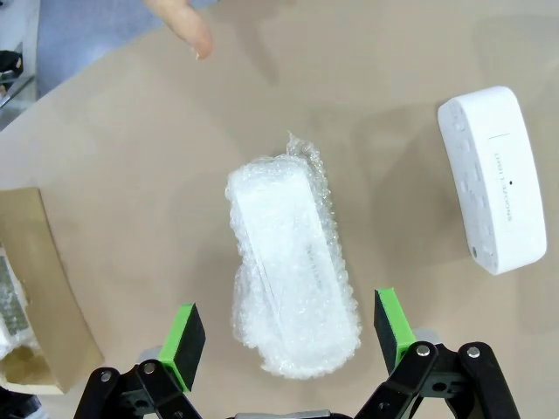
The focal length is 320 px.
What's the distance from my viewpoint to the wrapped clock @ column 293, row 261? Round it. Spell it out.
Twenty centimetres
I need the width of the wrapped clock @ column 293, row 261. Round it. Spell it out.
Seven centimetres
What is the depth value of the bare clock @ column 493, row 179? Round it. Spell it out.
Eighteen centimetres
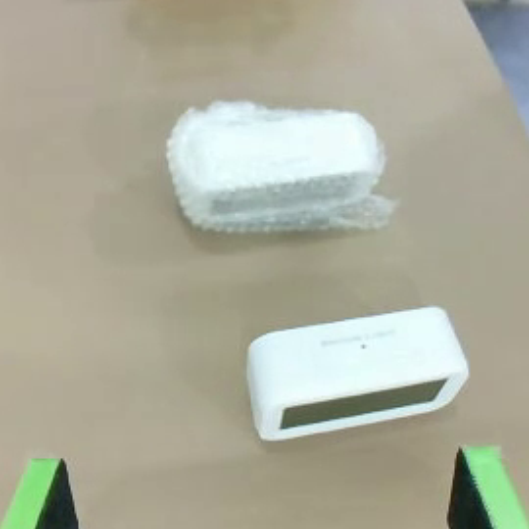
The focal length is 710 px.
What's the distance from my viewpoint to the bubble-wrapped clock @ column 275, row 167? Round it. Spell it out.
Fifty centimetres
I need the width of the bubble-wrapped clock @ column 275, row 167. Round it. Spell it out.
Ten centimetres
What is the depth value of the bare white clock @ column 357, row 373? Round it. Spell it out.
Forty-two centimetres
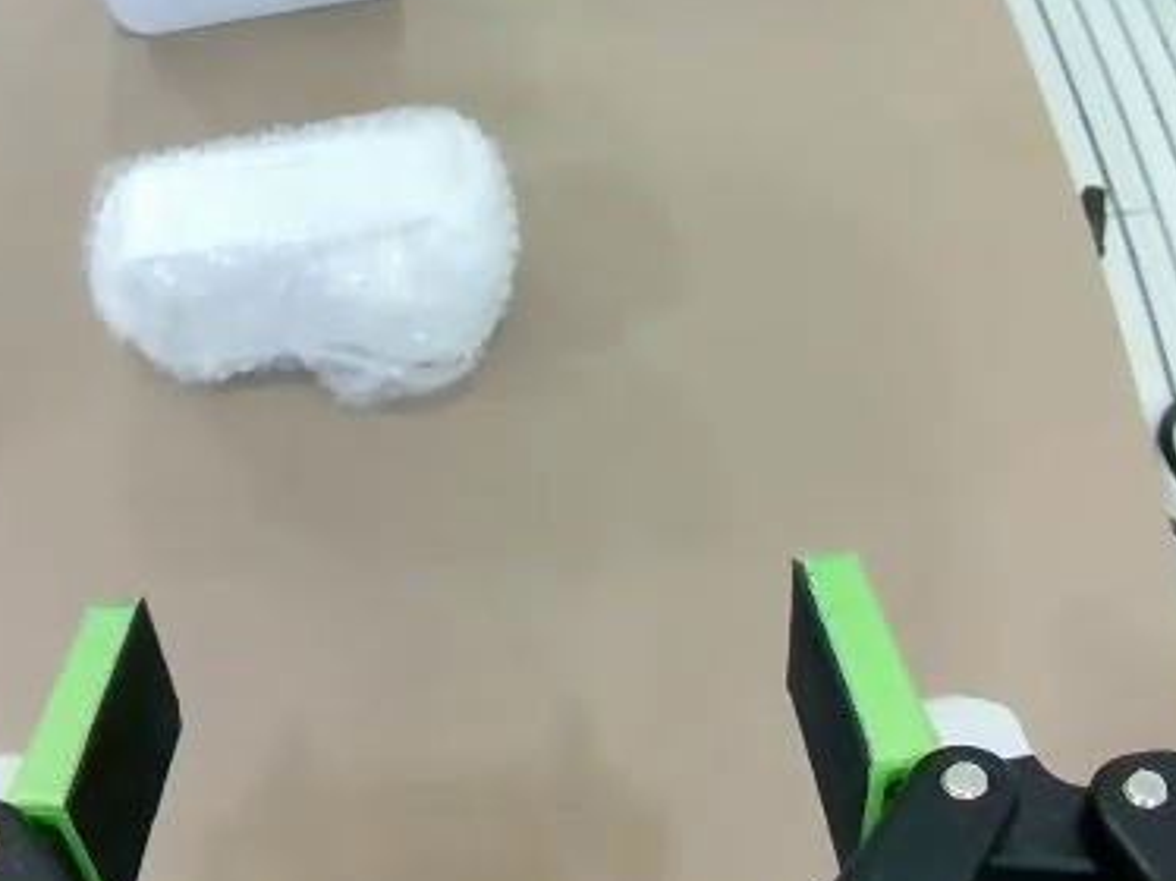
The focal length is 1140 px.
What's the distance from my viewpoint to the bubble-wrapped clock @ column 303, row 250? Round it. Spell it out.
Thirty-nine centimetres
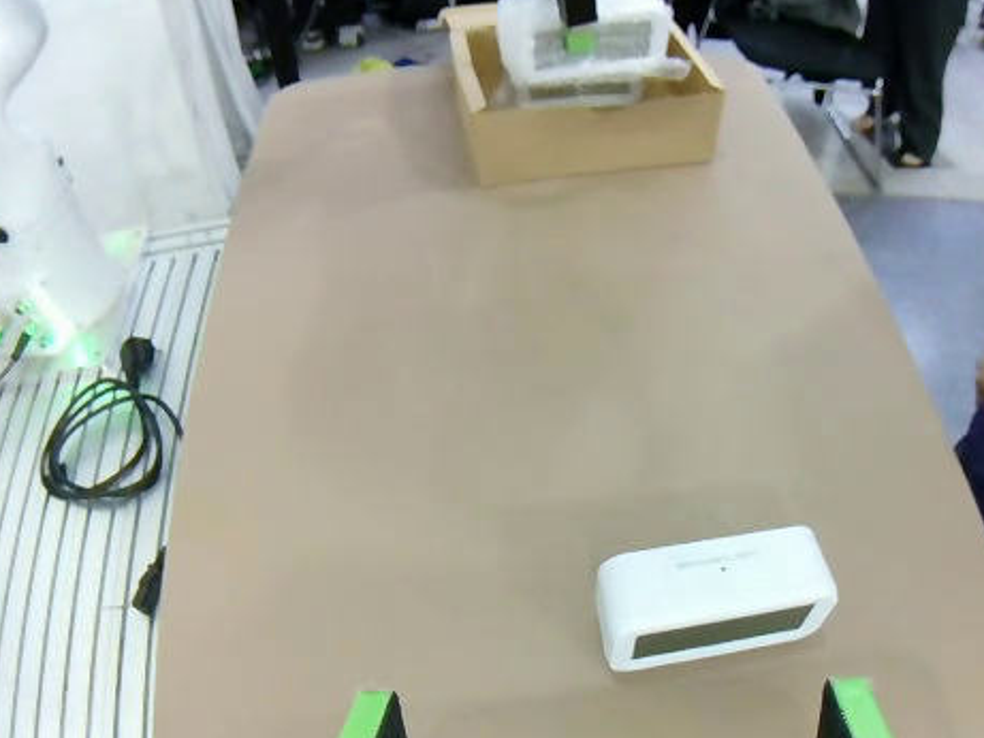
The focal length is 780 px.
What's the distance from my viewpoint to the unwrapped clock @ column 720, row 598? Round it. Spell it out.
Forty-two centimetres
